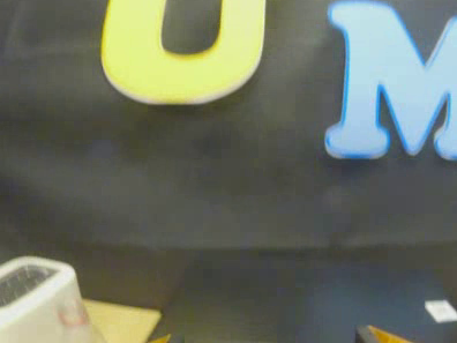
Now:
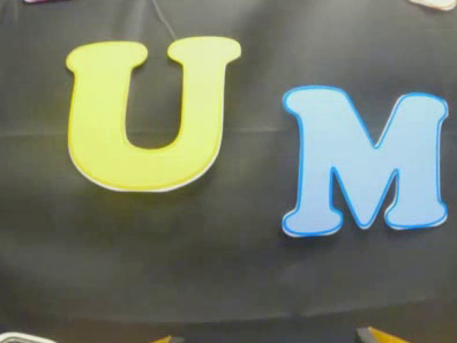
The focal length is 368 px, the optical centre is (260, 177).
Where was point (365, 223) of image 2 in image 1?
[413, 148]
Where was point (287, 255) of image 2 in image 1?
[329, 177]
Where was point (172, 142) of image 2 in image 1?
[210, 50]
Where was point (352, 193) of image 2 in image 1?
[400, 113]
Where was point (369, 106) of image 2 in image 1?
[419, 26]
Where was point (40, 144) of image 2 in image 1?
[72, 62]
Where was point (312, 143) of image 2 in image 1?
[358, 57]
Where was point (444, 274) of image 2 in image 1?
out of view
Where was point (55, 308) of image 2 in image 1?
[77, 231]
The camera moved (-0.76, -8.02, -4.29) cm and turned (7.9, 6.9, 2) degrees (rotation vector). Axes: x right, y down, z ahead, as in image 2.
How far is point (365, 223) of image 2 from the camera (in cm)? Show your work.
Match in image 1: (413, 148)
Lens distortion: too large to triangulate
Estimated depth ~ 69.8 cm
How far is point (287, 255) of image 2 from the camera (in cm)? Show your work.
Match in image 1: (329, 177)
Lens distortion: too large to triangulate
Estimated depth ~ 67.8 cm
